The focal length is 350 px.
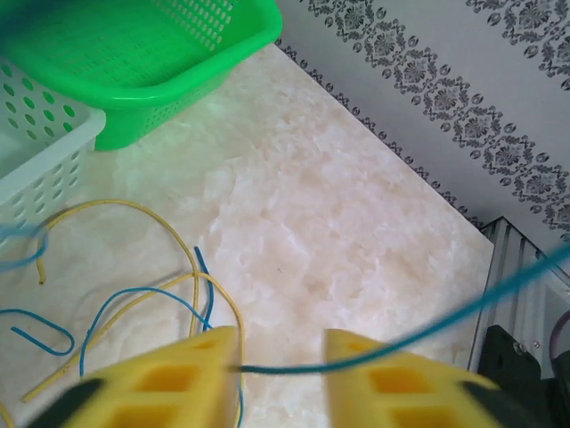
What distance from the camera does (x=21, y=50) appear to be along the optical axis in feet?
0.638

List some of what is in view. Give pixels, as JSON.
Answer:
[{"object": "blue cable", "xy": [285, 369]}]

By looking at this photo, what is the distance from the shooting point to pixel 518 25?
0.413 m

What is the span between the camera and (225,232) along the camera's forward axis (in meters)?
0.309

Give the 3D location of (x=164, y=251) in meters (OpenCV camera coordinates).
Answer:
(-0.090, 0.027, 0.275)

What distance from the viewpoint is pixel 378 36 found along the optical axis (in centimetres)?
50.3

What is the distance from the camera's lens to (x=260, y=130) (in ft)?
1.307

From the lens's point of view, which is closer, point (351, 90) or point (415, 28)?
point (415, 28)

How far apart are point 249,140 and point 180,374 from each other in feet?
1.086

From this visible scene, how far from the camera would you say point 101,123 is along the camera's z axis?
0.693 ft

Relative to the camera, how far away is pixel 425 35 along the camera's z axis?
1.544 feet

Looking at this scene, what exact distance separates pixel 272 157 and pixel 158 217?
150mm

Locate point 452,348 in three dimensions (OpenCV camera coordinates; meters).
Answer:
(0.178, 0.134, 0.355)

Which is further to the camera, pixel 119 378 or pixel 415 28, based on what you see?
pixel 415 28

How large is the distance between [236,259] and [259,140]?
15.1 cm

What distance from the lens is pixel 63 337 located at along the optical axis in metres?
0.217

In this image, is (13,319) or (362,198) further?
(362,198)

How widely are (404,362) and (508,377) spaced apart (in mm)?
380
